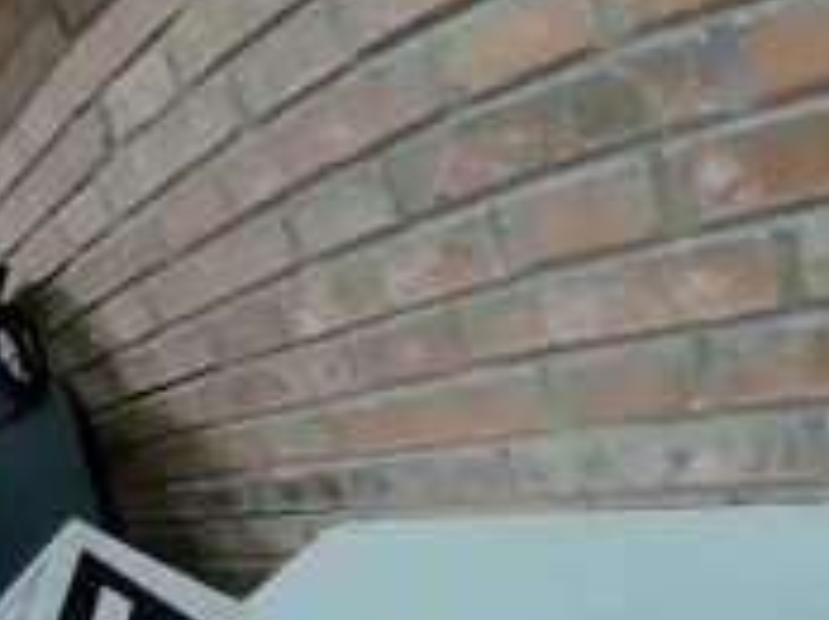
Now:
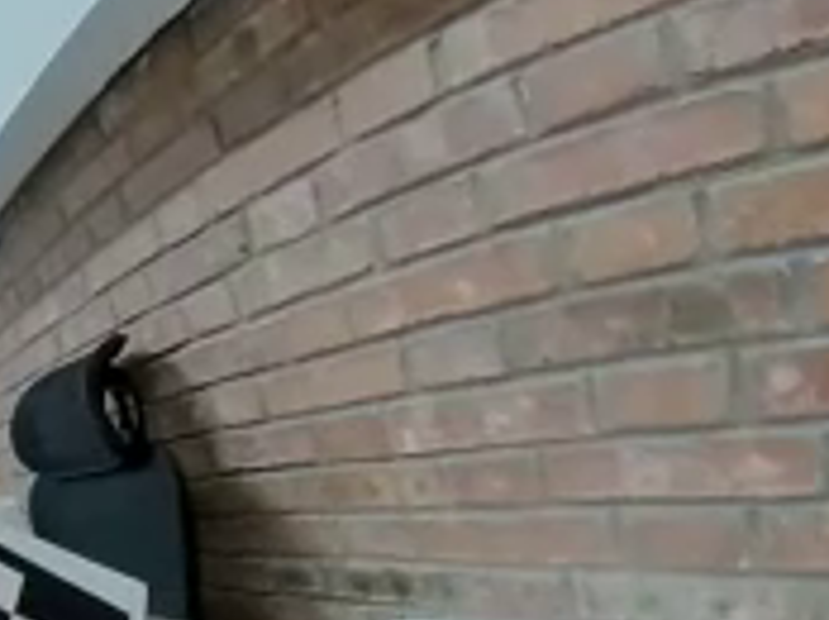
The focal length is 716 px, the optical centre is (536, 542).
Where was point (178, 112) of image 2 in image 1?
[20, 8]
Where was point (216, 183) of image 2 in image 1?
[69, 76]
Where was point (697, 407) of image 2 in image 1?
[621, 224]
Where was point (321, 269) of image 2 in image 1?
[187, 145]
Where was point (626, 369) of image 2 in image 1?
[532, 192]
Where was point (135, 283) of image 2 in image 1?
[10, 208]
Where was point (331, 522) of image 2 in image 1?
[246, 430]
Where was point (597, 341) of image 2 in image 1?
[496, 163]
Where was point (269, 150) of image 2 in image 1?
[114, 25]
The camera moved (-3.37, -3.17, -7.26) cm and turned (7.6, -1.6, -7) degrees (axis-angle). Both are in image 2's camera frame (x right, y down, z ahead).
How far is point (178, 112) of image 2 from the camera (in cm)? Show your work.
In image 1: (20, 8)
Lens distortion: too large to triangulate
Depth by eye ≈ 66.6 cm
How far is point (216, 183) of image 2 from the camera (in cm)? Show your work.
In image 1: (69, 76)
Lens distortion: too large to triangulate
Depth by eye ≈ 67.9 cm
